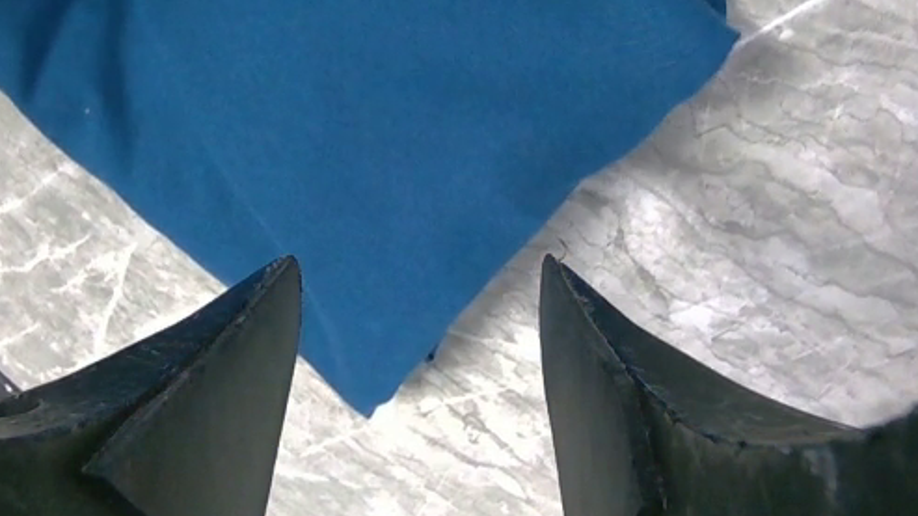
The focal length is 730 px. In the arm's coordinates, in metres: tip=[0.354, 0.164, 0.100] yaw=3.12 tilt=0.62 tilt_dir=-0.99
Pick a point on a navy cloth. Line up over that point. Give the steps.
Navy cloth: pixel (405, 2)
Where the gripper would land: (503, 184)
Gap right in the picture ≈ -0.028 m
Gap up in the picture ≈ 0.046 m
Picture right, in the arm's axes = (cos(yaw), sin(yaw)) = (cos(3.12), sin(3.12)) = (-1.000, 0.022)
Picture up, in the arm's axes = (-sin(yaw), cos(yaw)) = (-0.022, -1.000)
Move = gap right × picture right + gap up × picture up = -0.028 × (-1.000, 0.022) + 0.046 × (-0.022, -1.000) = (0.027, -0.047) m
Goal = tip + move = (0.354, 0.164) + (0.027, -0.047) = (0.381, 0.117) m
Distance to move = √(0.027² + (-0.047)²) = 0.054 m
Lined up before moving (within 0.02 m)? 0.054 ≥ 0.02, so no
